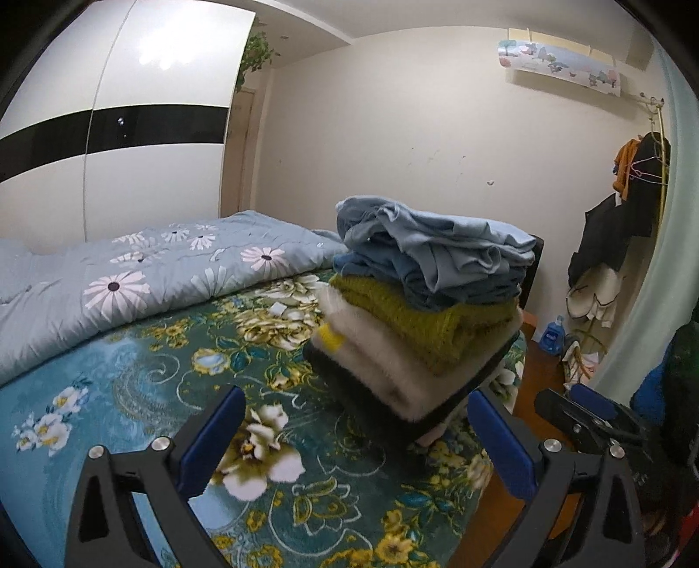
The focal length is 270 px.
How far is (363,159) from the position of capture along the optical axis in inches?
81.89

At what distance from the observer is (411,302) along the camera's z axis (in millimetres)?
274

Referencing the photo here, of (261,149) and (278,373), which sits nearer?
(278,373)

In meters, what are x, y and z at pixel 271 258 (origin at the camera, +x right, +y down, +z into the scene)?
(-0.239, -0.141, 0.750)

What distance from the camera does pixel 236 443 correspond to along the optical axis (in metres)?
0.298

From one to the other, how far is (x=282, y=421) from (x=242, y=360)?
0.518 feet

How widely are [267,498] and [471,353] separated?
299 millimetres

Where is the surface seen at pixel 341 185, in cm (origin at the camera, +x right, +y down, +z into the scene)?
(-11.2, -111.8, 229.8)

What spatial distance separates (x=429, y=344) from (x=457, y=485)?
21.7 cm

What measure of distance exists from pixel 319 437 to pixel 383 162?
2.158 metres

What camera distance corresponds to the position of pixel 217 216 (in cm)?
172.2

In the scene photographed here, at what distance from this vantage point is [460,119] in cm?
148.0

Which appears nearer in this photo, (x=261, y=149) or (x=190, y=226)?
(x=190, y=226)

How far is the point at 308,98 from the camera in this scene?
221.0 centimetres

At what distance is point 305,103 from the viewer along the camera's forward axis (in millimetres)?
2253

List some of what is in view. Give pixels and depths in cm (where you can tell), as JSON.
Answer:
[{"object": "blue bottle", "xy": [553, 334], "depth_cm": 144.5}, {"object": "white wardrobe", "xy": [131, 130]}, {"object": "olive knit", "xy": [419, 314], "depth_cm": 26.2}, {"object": "pale blue daisy quilt", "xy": [131, 278], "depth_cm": 49.6}, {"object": "light blue garment", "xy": [437, 236], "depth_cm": 23.4}]

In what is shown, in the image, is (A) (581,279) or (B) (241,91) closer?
(A) (581,279)

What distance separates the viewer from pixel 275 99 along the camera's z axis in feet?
8.161
